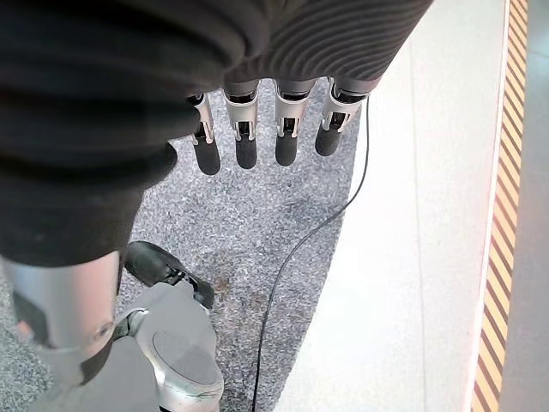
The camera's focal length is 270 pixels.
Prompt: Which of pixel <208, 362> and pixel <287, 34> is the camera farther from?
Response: pixel <208, 362>

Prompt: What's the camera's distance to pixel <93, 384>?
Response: about 16.0 cm

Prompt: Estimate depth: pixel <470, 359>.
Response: about 65.2 cm

